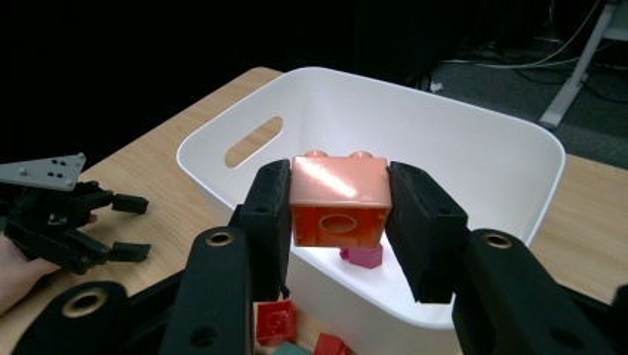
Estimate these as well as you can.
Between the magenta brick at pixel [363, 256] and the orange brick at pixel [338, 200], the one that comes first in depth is the orange brick.
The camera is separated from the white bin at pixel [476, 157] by 27.5 cm.
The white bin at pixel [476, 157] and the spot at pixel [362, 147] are 12.5 cm apart.
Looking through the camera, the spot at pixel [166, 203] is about 44.4 cm away.
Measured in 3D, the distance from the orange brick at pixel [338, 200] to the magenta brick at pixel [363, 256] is 22.7 cm.
